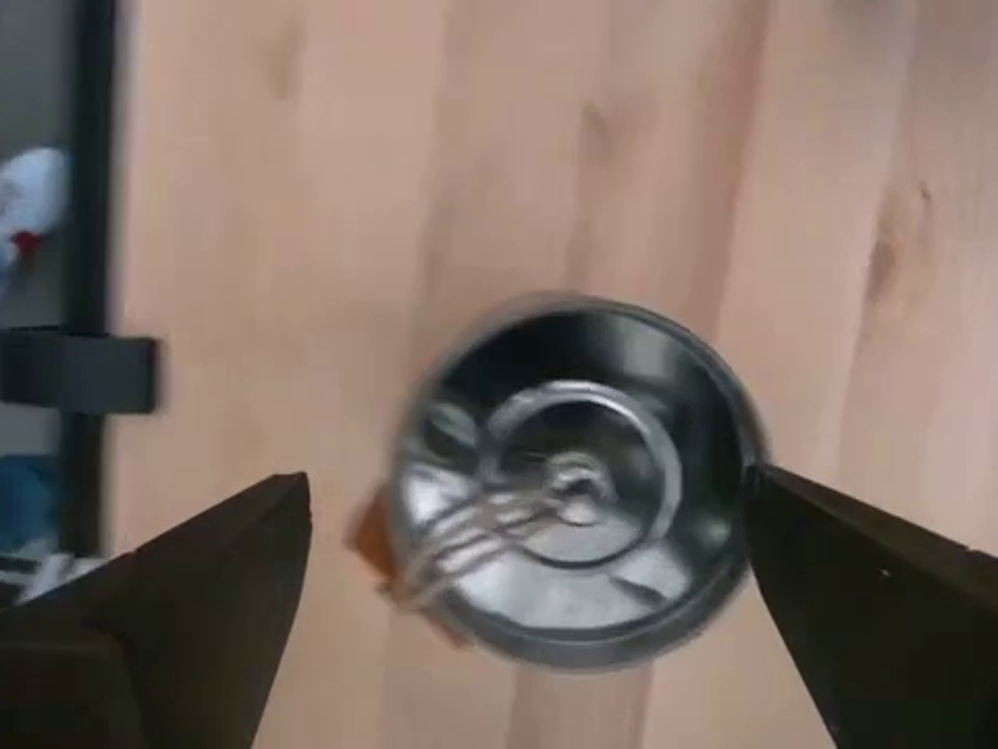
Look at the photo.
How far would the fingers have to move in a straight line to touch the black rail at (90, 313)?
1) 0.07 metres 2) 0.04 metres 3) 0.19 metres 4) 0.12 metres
3)
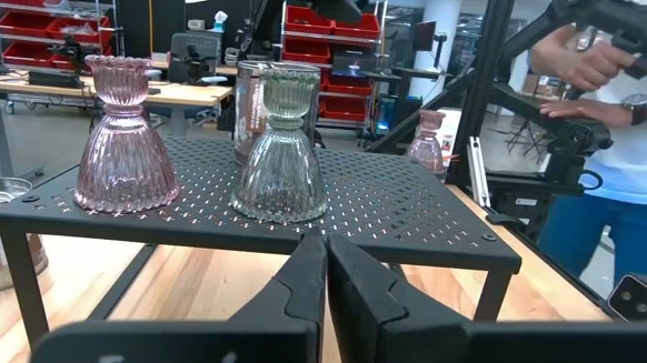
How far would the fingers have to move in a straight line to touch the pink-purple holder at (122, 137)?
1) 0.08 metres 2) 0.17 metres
2)
